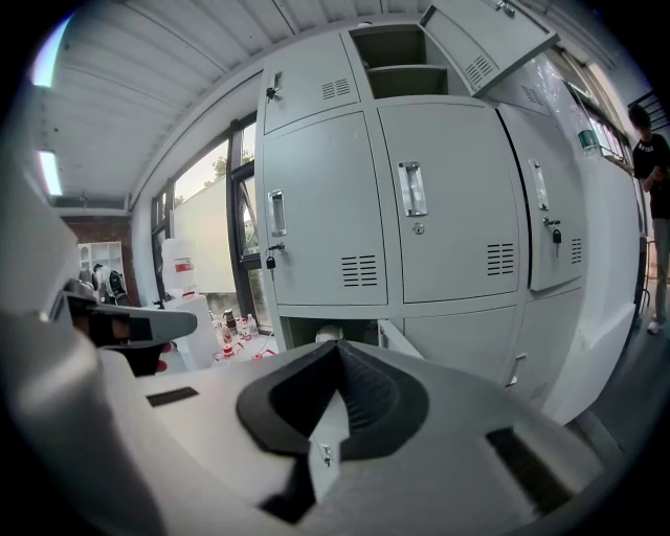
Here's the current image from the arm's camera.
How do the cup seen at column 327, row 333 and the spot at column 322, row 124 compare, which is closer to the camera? the spot at column 322, row 124
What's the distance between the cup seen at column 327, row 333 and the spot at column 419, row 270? 29.7 cm
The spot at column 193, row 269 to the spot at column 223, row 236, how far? 48.3 cm
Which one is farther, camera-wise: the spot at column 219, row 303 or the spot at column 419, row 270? the spot at column 219, row 303
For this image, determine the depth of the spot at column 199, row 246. 152.8 cm
